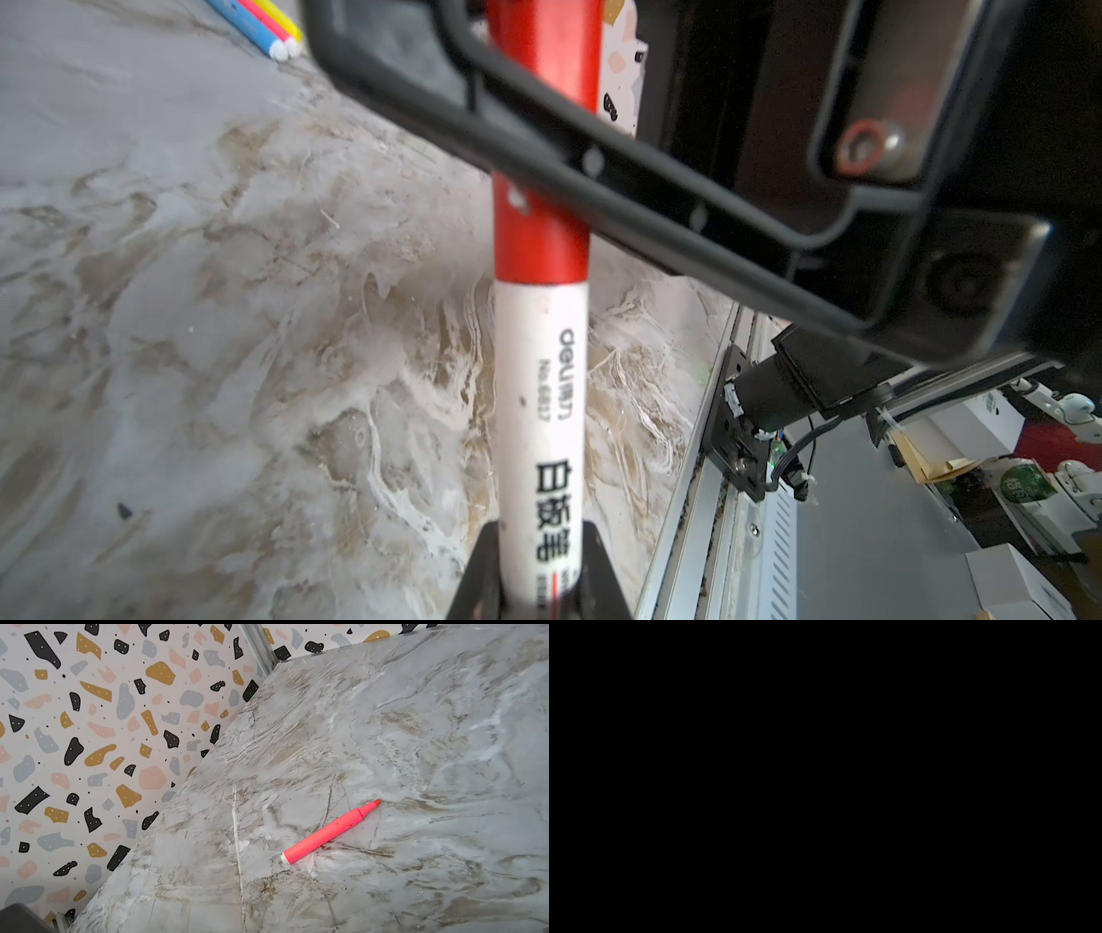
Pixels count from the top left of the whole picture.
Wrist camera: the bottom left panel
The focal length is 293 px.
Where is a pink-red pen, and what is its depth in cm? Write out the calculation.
Pixel: (329, 831)
Edges: (285, 859), (380, 801)
Apparent span = √((380 - 285)² + (859 - 801)²) = 111 px
Actual span ≈ 11.9 cm
Distance from the camera = focal length · actual span / apparent span = 293 · 11.9 / 111 = 31.4 cm
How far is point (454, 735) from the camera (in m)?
0.323
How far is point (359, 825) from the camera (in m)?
0.323
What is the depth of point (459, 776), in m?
0.292
